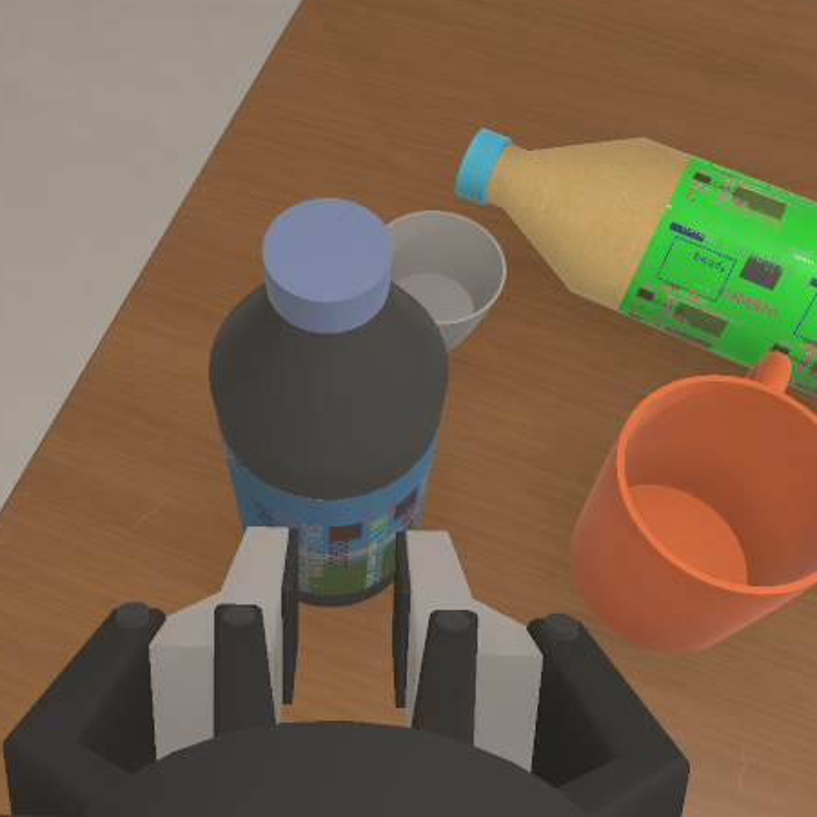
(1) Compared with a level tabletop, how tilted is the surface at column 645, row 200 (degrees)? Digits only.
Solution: 23
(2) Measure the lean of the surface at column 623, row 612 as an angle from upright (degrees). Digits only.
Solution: 3
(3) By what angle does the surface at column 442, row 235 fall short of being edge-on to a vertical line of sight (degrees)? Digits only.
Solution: 13
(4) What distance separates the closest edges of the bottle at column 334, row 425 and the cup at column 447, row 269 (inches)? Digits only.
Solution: 1.6
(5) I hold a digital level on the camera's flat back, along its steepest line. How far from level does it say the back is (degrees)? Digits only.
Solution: 28
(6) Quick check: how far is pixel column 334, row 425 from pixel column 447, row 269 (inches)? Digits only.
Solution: 7.5
